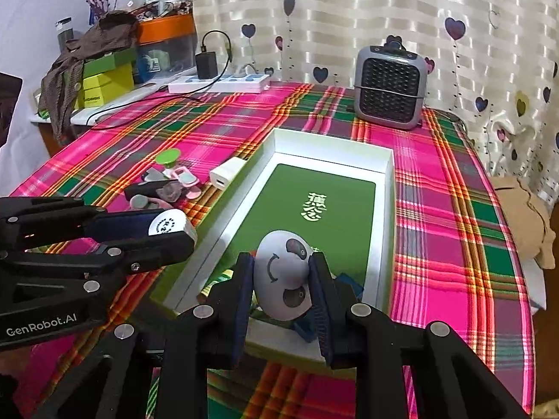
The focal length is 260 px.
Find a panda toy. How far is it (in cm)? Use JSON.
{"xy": [282, 275], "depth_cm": 11.4}
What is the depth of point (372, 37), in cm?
58.4
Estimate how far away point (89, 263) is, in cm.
8.9
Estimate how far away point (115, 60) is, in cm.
55.4
